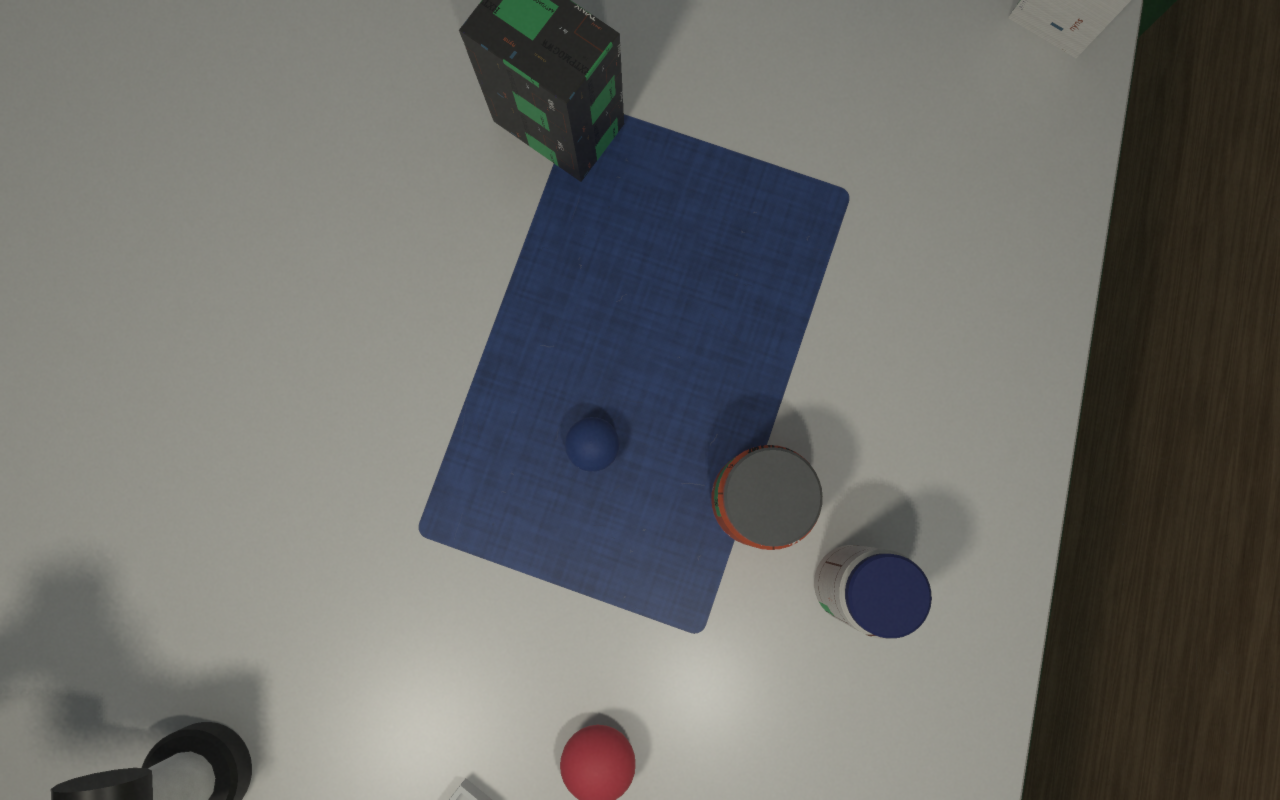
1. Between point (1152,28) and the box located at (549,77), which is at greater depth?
point (1152,28)
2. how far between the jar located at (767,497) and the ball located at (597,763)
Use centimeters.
22.9 cm
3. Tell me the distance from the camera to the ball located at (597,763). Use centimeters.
71.9 cm
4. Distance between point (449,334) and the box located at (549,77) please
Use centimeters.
23.7 cm
